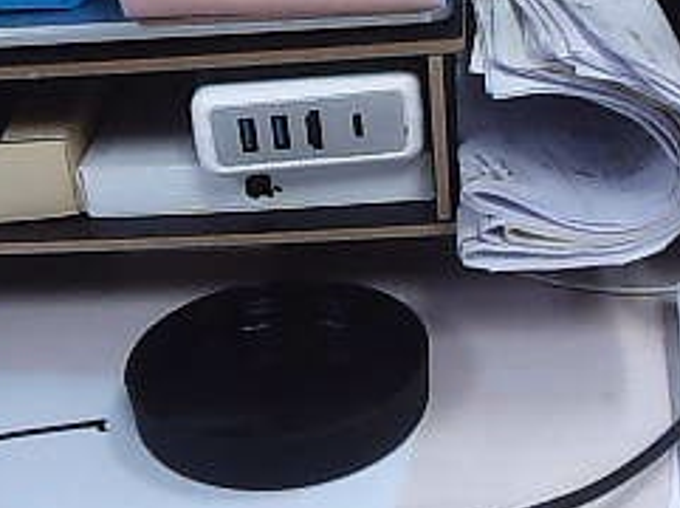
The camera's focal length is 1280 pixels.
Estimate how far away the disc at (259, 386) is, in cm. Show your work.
Physical size ~ 9.8 cm
Edges: (125, 386), (427, 386)
Size in pixels = 427 - 125 = 302 px
Distance from the camera = focal length * physical size / size in pixels = 1280 * 9.8 / 302 = 41.5 cm
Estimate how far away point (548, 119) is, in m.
0.431
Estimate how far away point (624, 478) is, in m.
0.367
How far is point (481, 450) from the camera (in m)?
0.391
